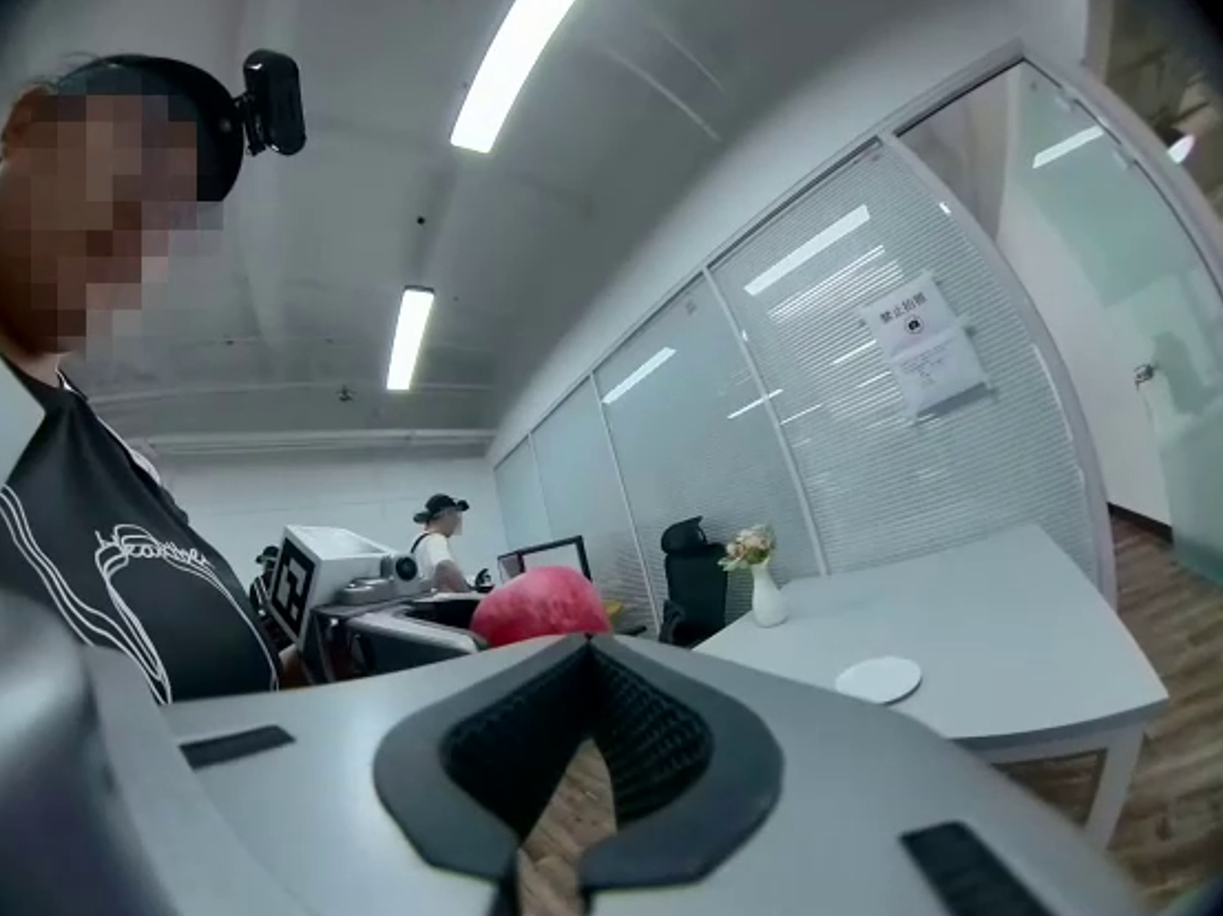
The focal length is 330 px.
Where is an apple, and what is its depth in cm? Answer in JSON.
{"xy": [538, 607], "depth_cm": 15.6}
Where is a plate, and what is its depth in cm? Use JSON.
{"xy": [876, 678], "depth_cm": 44.8}
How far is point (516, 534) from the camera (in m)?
3.928
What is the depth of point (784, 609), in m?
0.946
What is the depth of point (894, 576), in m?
0.889
